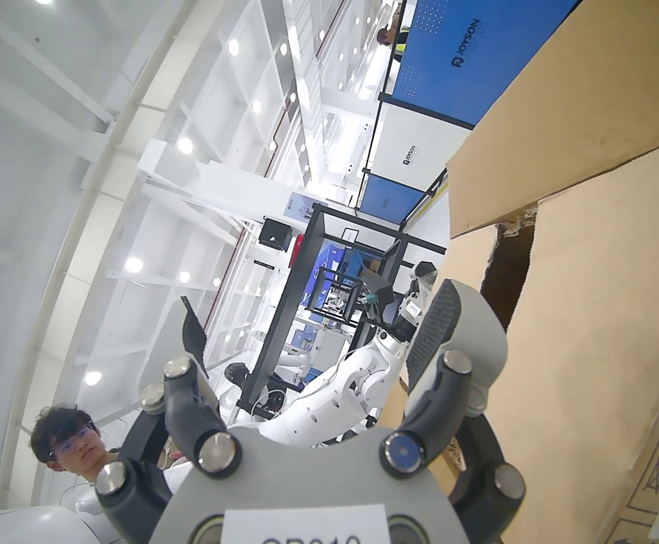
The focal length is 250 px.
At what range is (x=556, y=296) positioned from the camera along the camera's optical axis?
0.523ft

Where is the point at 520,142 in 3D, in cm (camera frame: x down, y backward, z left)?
(-12.2, -21.8, -18.6)

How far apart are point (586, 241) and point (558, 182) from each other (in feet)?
0.200

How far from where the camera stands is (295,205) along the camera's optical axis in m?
3.707

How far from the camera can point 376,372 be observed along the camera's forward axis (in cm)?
44.3

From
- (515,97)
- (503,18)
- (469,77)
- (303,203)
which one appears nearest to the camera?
(515,97)

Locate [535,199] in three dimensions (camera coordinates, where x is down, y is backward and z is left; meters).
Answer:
(-0.064, -0.203, -0.184)

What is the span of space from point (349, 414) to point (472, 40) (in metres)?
2.513

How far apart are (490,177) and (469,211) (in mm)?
57

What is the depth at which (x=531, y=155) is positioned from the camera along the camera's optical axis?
20.4cm

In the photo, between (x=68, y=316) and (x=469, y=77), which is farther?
(x=68, y=316)

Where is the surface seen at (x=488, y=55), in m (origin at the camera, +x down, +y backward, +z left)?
(-1.633, -1.690, -1.251)

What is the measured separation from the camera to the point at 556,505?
10.6 cm

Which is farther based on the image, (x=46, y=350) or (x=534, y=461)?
(x=46, y=350)

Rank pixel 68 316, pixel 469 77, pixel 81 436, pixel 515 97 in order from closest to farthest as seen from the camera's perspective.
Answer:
1. pixel 515 97
2. pixel 81 436
3. pixel 469 77
4. pixel 68 316

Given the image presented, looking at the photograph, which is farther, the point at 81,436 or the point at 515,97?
the point at 81,436

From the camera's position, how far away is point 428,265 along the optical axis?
48.3 cm

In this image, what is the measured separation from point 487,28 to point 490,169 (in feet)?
7.350

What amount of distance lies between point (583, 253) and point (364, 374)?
0.371 meters

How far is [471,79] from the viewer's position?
1.903 m

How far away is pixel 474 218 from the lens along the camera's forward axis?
30.7 cm

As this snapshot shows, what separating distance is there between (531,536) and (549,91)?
29.4 centimetres

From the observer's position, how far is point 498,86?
1872mm
